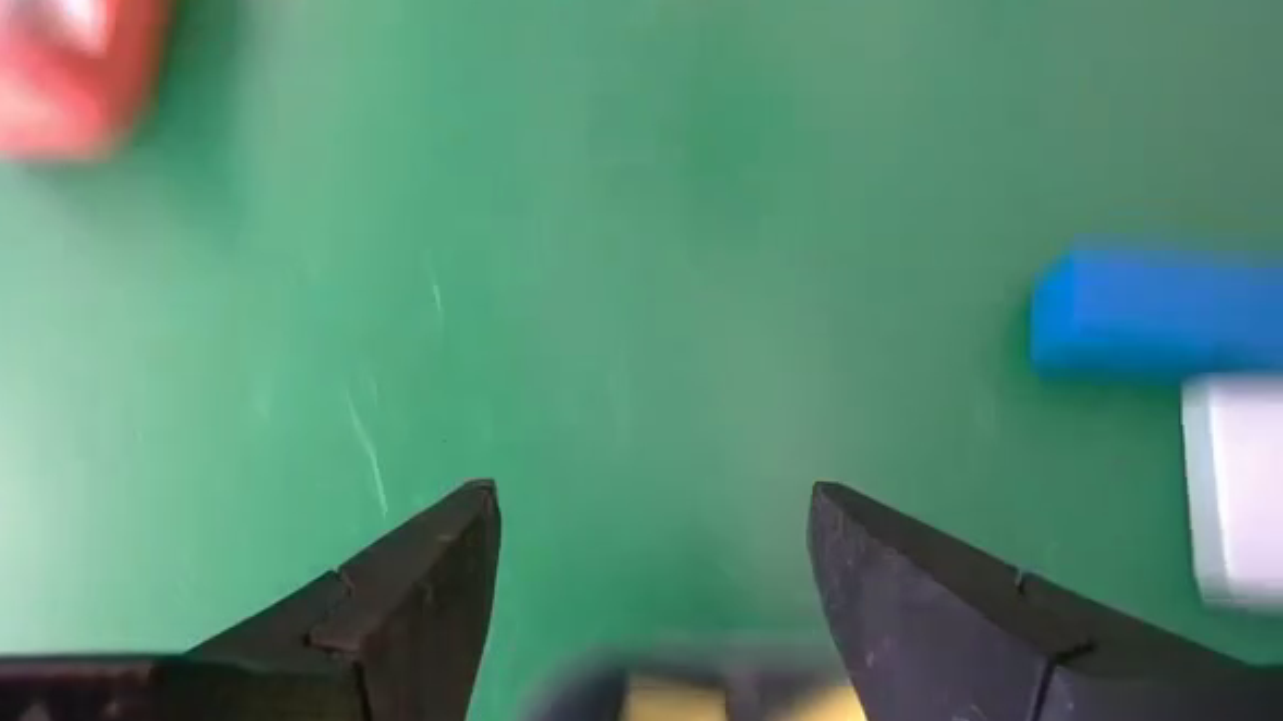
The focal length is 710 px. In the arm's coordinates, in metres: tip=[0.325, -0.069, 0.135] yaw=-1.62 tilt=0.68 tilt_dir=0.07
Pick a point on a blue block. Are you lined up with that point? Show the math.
Blue block: at (1168, 316)
Where the gripper would land if lowered straight down: (664, 570)
Offset right in the image ≈ 0.148 m
Offset up in the image ≈ 0.065 m
Image right, in the arm's axes = (cos(yaw), sin(yaw)) = (cos(-1.62), sin(-1.62)) = (-0.049, -0.999)
Image up, in the arm's axes = (-sin(yaw), cos(yaw)) = (0.999, -0.049)
Move = offset right × image right + offset up × image up = 0.148 × (-0.049, -0.999) + 0.065 × (0.999, -0.049) = (0.058, -0.151) m
Goal = tip + move = (0.325, -0.069) + (0.058, -0.151) = (0.383, -0.220) m
Length of the move = √(0.058² + (-0.151)²) = 0.162 m
Lined up (within 0.02 m)? 0.162 ≥ 0.02, so no
